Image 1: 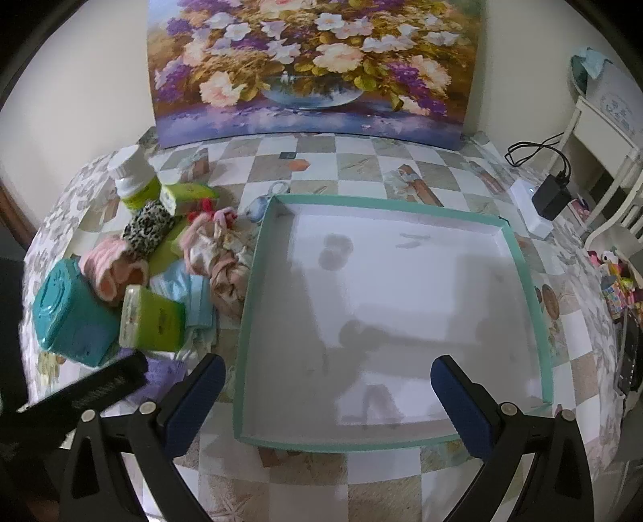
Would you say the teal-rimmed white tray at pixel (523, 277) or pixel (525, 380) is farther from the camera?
teal-rimmed white tray at pixel (523, 277)
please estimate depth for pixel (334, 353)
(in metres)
0.198
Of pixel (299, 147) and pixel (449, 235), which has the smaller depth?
pixel (449, 235)
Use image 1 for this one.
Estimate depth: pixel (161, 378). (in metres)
0.165
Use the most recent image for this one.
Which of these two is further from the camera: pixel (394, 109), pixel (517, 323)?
pixel (394, 109)
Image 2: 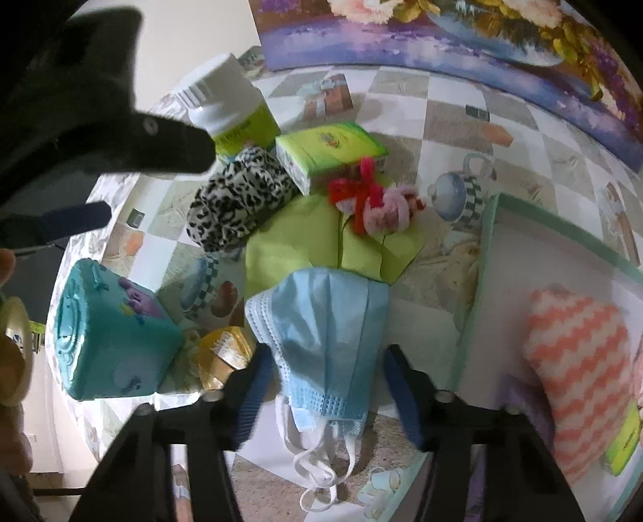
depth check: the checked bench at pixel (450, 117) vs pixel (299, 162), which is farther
checked bench at pixel (450, 117)
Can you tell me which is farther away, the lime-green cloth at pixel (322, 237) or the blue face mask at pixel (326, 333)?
lime-green cloth
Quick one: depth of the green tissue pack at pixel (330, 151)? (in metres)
0.138
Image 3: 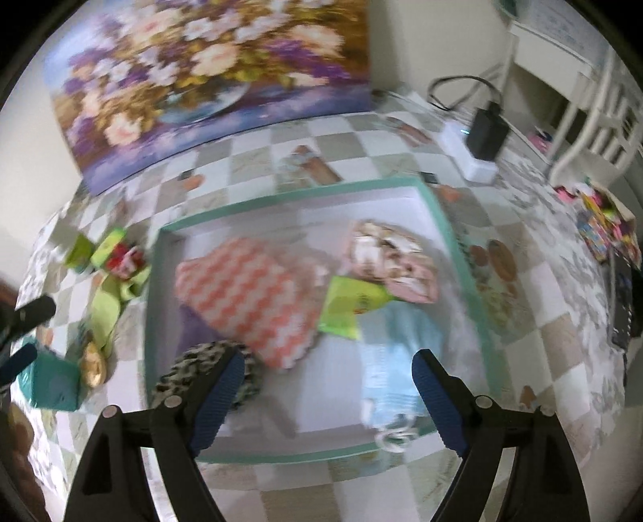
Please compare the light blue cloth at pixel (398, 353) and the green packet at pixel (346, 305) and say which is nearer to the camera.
light blue cloth
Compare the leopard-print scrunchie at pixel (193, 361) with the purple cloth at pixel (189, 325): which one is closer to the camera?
leopard-print scrunchie
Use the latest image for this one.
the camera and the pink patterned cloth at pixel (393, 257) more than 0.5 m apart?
No
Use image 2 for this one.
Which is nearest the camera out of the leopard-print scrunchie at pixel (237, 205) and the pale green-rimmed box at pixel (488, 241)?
pale green-rimmed box
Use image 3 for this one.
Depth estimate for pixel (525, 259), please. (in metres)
0.227
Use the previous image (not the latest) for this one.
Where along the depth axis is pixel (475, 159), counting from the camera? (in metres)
0.150
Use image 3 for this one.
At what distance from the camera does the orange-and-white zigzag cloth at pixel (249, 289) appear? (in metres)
0.183
